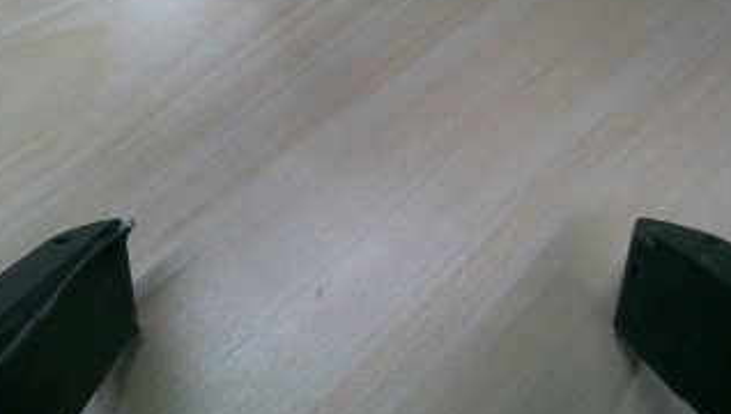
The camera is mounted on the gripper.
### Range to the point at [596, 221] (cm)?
11.3 cm

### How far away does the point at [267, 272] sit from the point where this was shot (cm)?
10.2 cm

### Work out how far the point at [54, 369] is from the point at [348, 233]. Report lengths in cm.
6.1 cm

